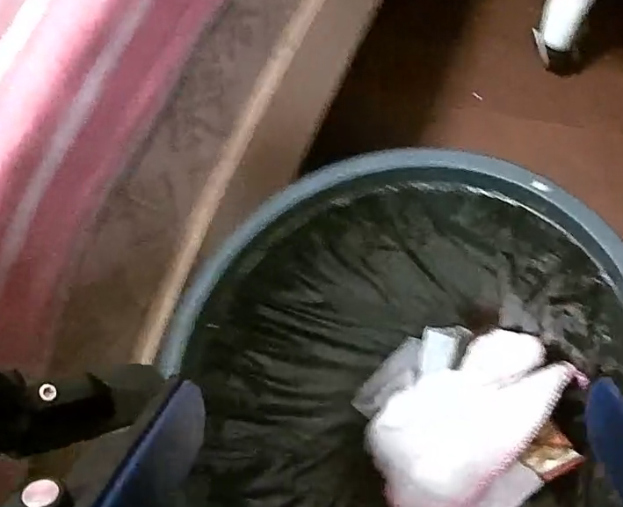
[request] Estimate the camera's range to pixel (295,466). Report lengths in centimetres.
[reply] 36.9
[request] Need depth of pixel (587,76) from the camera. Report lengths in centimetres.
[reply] 58.4
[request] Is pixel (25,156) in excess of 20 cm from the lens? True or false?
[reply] True.
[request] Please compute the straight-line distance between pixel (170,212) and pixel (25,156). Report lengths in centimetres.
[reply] 13.2
